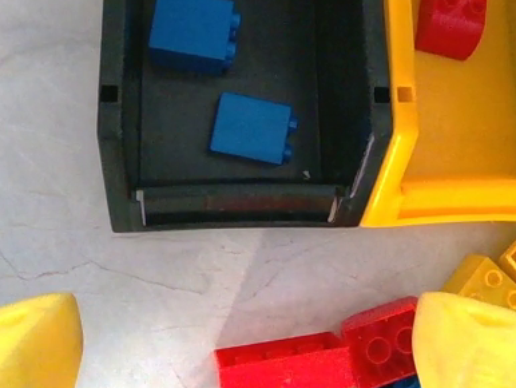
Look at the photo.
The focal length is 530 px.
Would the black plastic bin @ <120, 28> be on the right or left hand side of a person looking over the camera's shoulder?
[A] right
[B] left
B
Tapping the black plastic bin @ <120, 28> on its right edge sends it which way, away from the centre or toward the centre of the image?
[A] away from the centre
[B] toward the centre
A
